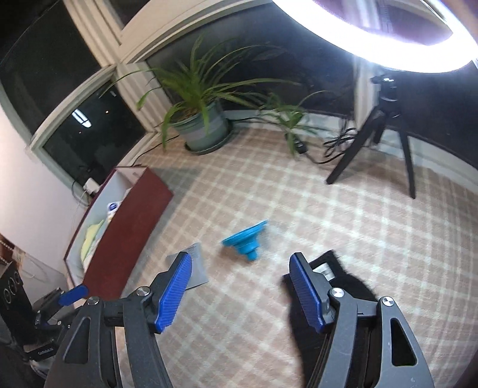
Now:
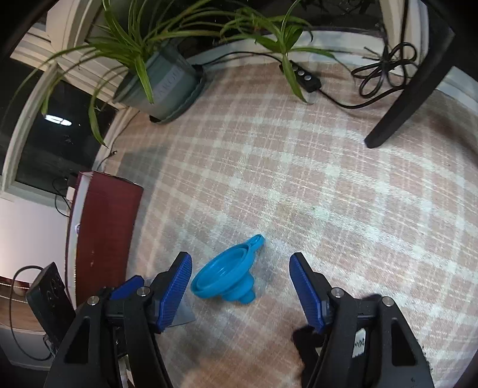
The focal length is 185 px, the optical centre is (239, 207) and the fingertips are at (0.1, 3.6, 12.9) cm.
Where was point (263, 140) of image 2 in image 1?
[269, 176]
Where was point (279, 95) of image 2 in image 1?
[281, 153]
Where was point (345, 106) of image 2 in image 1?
[317, 162]
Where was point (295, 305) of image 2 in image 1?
[284, 262]
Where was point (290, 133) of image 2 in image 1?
[285, 174]
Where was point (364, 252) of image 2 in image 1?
[322, 232]
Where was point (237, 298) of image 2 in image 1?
[246, 253]
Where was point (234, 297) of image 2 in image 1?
[244, 252]
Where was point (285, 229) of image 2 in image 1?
[278, 221]
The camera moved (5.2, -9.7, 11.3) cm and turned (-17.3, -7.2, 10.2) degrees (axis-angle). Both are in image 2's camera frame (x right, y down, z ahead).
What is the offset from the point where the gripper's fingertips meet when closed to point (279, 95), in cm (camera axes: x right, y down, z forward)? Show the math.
Match in image 1: (281, 153)
Lens distortion: too large to triangulate
Depth ≈ 19.1 cm
Right of the camera ≈ 4.8 cm
Down from the camera ≈ -13.5 cm
From the fingertips = (right, down, depth) − fingertips = (4.8, -13.5, 19.1) − (0.1, 3.6, 12.9) = (4.7, -17.1, 6.2) cm
Would closing now pinch that exact spot? no
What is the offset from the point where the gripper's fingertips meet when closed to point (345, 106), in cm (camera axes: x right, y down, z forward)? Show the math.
Match in image 1: (317, 162)
Lens distortion: too large to triangulate
Depth ≈ 13.9 cm
Right of the camera ≈ 10.4 cm
Down from the camera ≈ -9.9 cm
From the fingertips = (right, down, depth) − fingertips = (10.4, -9.9, 13.9) − (0.1, 3.6, 12.9) = (10.3, -13.5, 1.0) cm
Would closing now pinch that exact spot? no
